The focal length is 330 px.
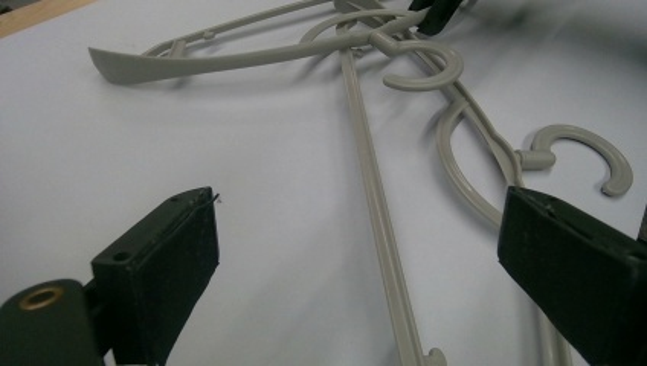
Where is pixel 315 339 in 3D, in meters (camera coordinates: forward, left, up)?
(0.162, 0.004, -0.077)

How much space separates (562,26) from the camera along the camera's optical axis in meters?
0.332

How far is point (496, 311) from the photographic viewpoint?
0.560ft

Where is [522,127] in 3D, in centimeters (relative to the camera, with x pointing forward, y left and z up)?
(24.9, -15.0, 4.2)

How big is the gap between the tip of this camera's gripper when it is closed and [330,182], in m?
0.103

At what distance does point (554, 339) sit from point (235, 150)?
212 millimetres

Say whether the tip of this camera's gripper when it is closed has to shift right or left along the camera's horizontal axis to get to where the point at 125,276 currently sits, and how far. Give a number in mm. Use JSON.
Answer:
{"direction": "left", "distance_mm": 45}

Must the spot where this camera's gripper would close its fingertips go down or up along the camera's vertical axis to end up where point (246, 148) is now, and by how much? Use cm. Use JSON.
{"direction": "up", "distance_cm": 3.1}

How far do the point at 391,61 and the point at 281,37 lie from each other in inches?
4.19

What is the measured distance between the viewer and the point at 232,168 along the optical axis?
22.2cm

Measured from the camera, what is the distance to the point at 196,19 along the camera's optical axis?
0.328 meters

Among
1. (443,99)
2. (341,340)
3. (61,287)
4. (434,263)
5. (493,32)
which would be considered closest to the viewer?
(61,287)

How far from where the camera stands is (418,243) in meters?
0.193

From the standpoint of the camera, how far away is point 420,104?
0.262 metres

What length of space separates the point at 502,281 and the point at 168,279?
174 mm

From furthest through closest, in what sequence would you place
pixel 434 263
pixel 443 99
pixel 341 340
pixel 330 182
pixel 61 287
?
pixel 443 99
pixel 330 182
pixel 434 263
pixel 341 340
pixel 61 287

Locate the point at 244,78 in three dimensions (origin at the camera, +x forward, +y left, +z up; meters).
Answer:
(0.276, 0.066, 0.087)

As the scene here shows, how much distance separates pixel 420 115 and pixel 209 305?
0.196m

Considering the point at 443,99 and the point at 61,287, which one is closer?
the point at 61,287

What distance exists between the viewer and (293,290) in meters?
0.175

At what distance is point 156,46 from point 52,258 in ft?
0.660

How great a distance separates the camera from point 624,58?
0.986 ft

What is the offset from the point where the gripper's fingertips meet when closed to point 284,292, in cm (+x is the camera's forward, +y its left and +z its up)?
(6.1, 3.0, -5.0)

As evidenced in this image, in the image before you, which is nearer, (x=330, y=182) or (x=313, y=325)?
(x=313, y=325)

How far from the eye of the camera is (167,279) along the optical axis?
0.228ft

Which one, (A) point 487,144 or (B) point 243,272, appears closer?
(B) point 243,272

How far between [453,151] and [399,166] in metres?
0.043
